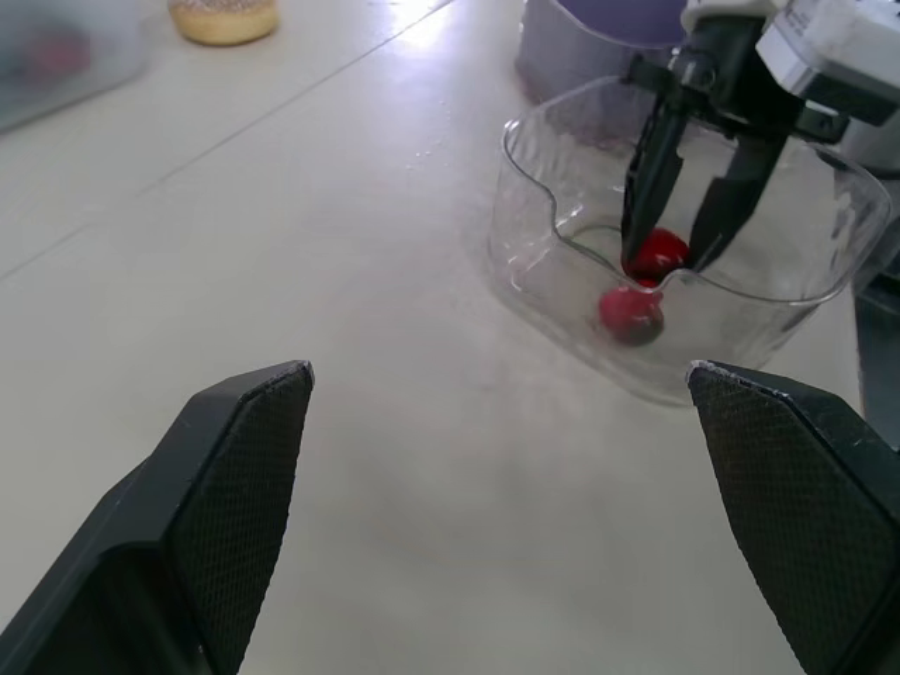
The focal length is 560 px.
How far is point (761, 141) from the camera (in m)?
0.228
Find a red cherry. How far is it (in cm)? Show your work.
Position in the image: (629, 312)
Edges: (630, 288), (630, 345)
Size in the image = 345 - 288 = 57 px
True size ≈ 2.7 cm
Distance from the camera = focal length * true size / size in the image = 560 * 2.7 / 57 = 26.5 cm
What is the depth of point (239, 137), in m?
0.357
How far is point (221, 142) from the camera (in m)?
0.350
